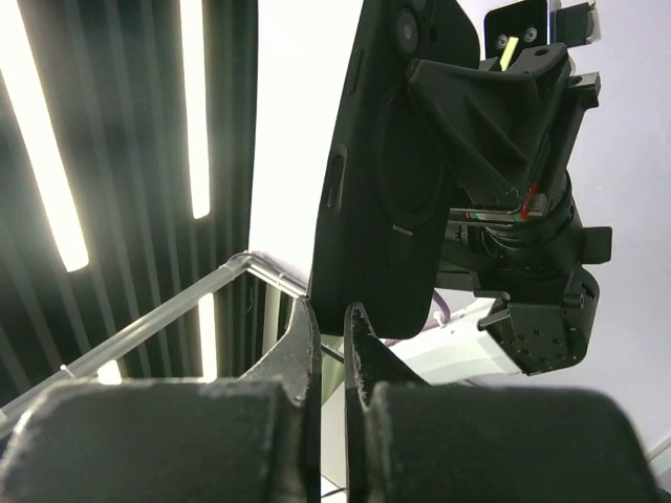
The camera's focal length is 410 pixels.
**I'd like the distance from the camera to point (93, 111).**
56.3 in

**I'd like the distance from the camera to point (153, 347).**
94.5 in

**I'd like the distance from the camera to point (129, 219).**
69.8 in

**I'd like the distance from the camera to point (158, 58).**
60.4 in

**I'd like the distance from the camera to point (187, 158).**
73.9 in

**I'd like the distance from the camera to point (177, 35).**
61.0 in

